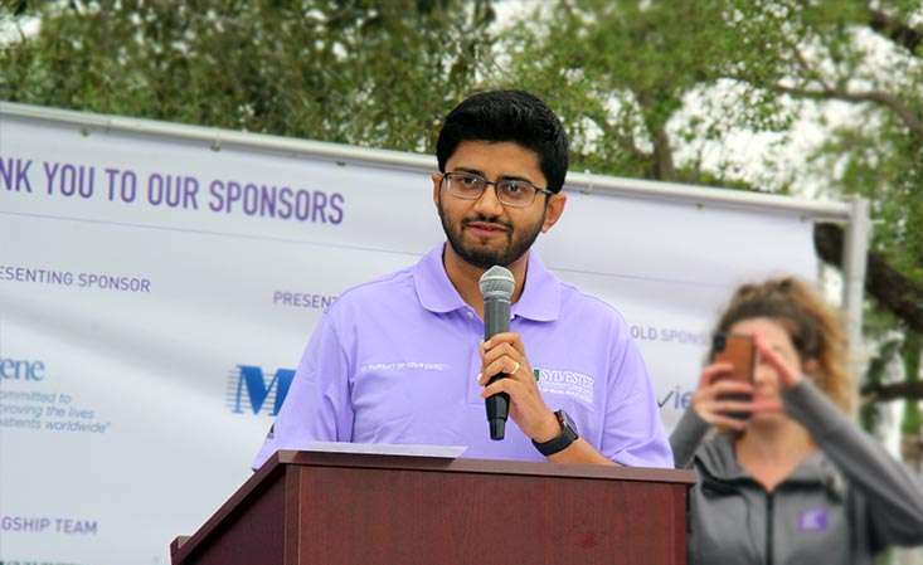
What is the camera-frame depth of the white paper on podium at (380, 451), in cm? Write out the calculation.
Edge pixels: (303, 446), (463, 453)
Physical size parallel to the image plane ≈ 27.3 cm
Size in the image = sqrt((463 - 303)^2 + (453 - 446)^2) = 160 px
Focal length ≈ 3650 px
Depth = focal length * physical size / size in the image = 3650 * 27.3 / 160 = 622.8 cm
